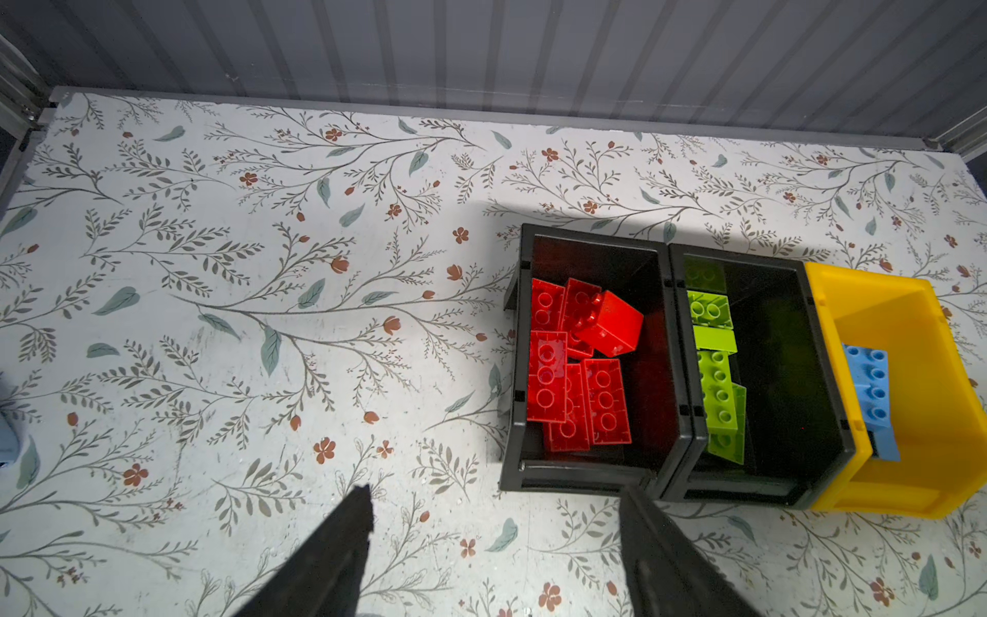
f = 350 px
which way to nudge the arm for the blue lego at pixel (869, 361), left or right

Right.

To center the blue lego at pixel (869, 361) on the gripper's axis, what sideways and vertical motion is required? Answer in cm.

Right by 32.3 cm / down by 8.4 cm.

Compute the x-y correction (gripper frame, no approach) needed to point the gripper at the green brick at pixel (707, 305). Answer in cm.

Right by 20.4 cm / down by 5.9 cm.

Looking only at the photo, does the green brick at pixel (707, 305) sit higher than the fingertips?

Yes.

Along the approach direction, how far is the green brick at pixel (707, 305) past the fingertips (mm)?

Approximately 232 mm.

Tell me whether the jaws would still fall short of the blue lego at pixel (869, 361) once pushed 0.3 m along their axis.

No.

